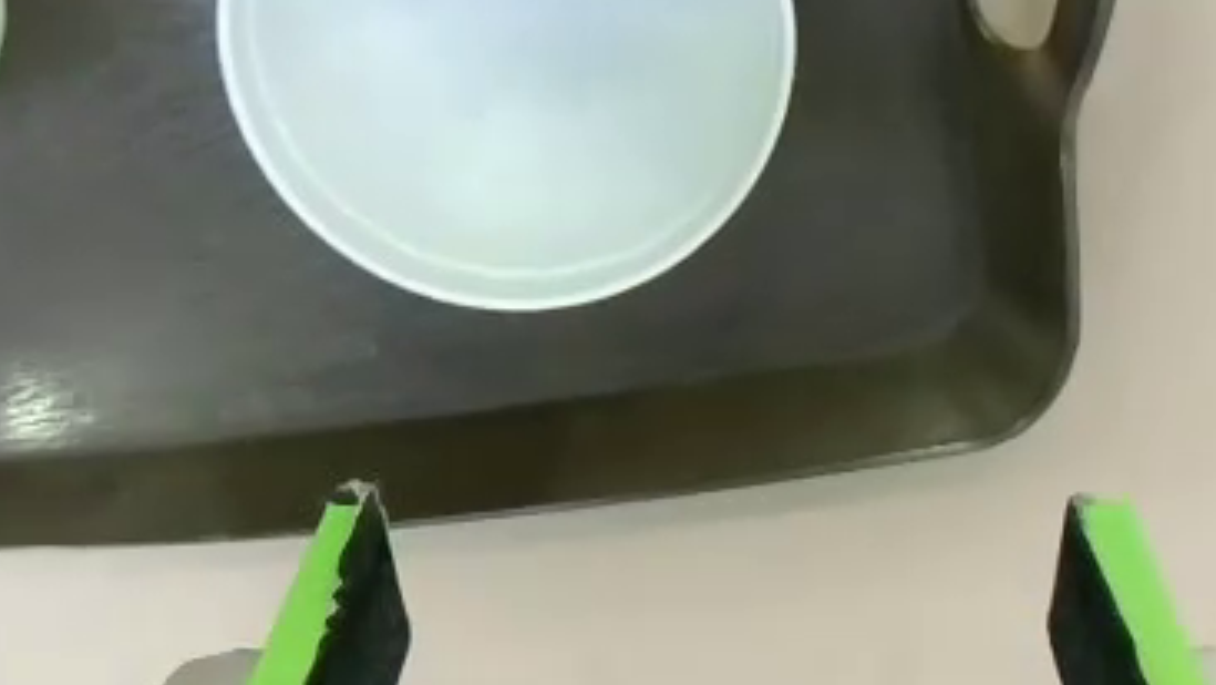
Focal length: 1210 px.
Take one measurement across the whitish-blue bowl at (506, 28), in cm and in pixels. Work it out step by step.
Real size: about 11.5 cm
Opposite edges: (217, 31), (795, 31)
Apparent size = 795 - 217 = 578 px
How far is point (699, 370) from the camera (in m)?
0.32
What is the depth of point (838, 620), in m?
0.37
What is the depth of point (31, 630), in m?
0.39
